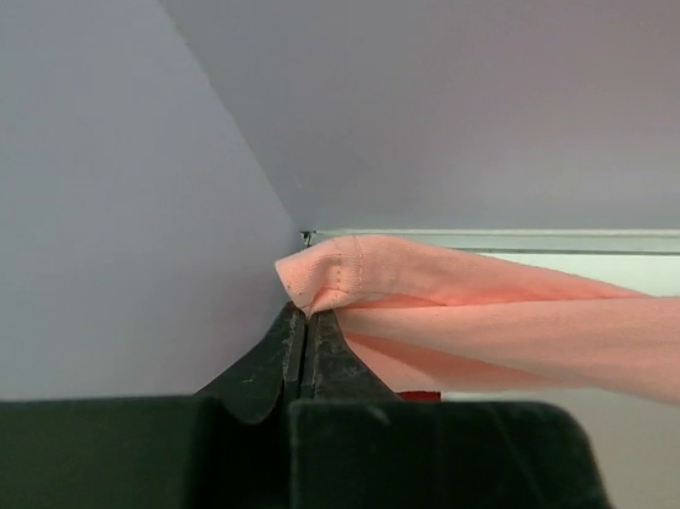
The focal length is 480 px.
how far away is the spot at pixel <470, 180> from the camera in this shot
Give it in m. About 0.595 meters from the camera.
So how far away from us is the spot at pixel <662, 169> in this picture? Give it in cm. Around 51.9 centimeters.
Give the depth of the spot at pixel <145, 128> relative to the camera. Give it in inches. The camera is 17.0 inches from the spot at pixel <145, 128>.
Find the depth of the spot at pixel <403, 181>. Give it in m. 0.623 meters from the camera.
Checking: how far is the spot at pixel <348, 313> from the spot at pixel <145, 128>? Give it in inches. I get 14.1 inches.
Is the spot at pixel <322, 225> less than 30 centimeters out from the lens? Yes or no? No
